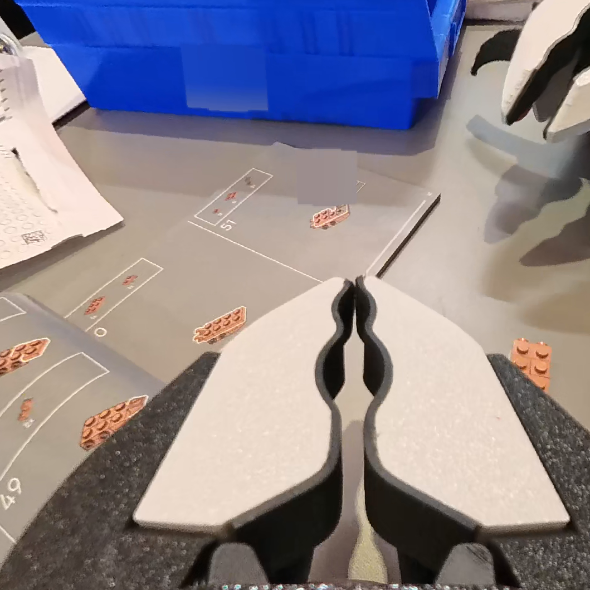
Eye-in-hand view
The surface at <429, 214> lies at a distance from the surface at <33, 457> of about 21.6 centimetres.
Relative to the camera, the surface at <33, 457> sits at a depth of 16.3 centimetres.
Of the pair the surface at <518, 73> and the surface at <579, 159>, the one farther out is the surface at <579, 159>.
Looking at the surface at <434, 332> and the surface at <436, 105>, the one further back is the surface at <436, 105>.
The surface at <579, 159> lies at a distance from the surface at <8, 254> of about 34.4 centimetres.
As the crow flies, the surface at <434, 332> to the surface at <518, 73> is 15.7 centimetres.
Along the camera's viewing axis, the surface at <429, 214> is 25.6 centimetres out.
